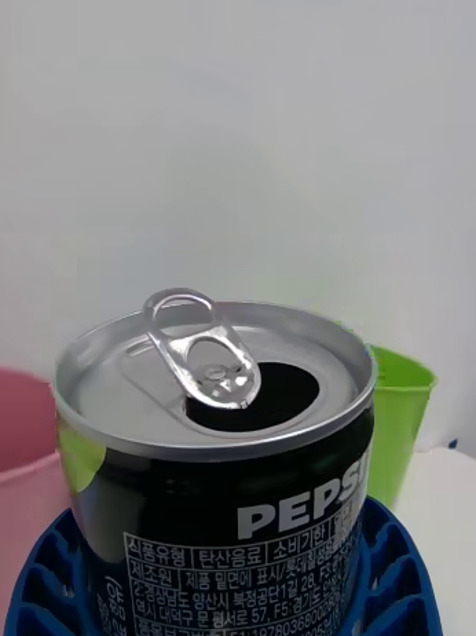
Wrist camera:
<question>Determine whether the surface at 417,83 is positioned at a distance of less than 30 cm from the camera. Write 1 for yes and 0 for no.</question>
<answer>0</answer>
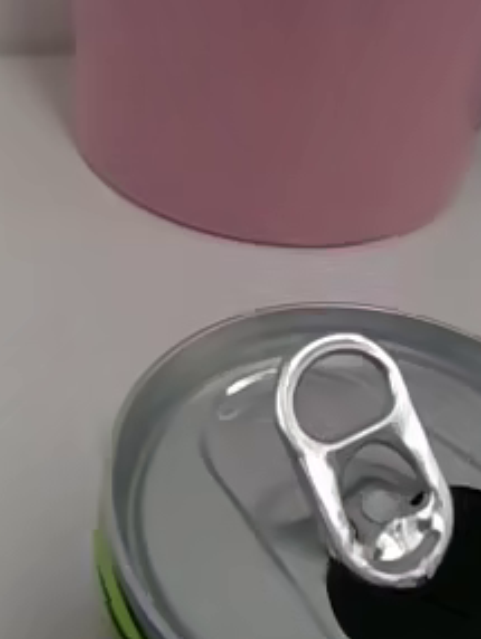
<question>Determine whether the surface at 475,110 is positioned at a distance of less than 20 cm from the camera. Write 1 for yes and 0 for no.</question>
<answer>0</answer>
